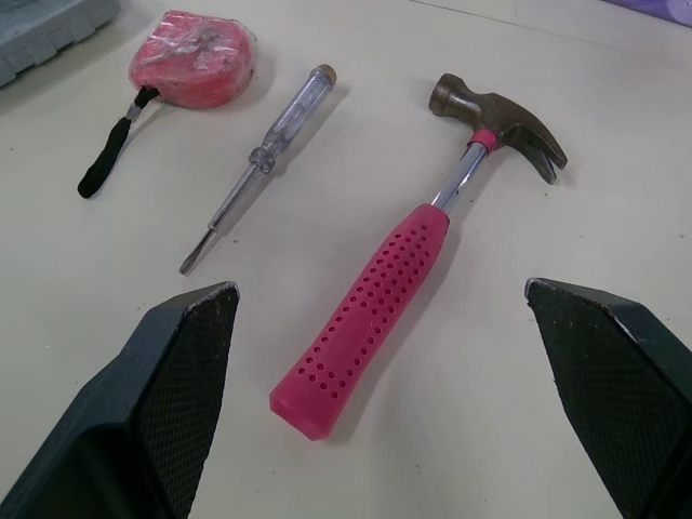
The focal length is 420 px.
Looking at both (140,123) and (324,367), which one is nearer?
(324,367)

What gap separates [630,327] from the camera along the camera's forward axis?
0.069 metres

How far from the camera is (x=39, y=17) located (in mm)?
229

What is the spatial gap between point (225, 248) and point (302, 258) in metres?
0.033

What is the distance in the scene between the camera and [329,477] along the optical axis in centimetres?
13.4

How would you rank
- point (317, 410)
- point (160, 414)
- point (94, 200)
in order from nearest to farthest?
point (160, 414), point (317, 410), point (94, 200)

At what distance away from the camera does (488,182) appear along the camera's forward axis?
0.620 feet

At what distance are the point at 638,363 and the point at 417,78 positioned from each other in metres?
0.193

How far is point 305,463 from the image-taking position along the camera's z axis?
0.444 ft

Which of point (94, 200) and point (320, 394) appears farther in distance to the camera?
point (94, 200)

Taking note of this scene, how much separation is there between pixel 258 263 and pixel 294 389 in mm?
57

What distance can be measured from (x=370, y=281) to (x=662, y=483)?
10.6 cm

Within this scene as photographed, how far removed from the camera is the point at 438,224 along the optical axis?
0.172m

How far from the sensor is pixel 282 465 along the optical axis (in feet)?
0.440

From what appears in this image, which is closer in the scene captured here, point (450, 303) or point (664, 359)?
point (664, 359)

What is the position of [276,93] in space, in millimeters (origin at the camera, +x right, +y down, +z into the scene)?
(-38, -84, 214)

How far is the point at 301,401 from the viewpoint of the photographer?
5.32 inches

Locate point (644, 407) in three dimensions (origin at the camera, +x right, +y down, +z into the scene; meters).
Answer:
(0.044, 0.022, 0.064)

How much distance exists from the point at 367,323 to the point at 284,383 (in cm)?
3.5

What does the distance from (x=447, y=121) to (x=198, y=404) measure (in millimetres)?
180

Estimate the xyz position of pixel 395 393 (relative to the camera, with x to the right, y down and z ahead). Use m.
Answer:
(0.015, 0.046, 0.146)

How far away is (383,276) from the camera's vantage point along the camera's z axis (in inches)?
6.32

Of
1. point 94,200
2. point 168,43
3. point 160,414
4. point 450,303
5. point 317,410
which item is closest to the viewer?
point 160,414
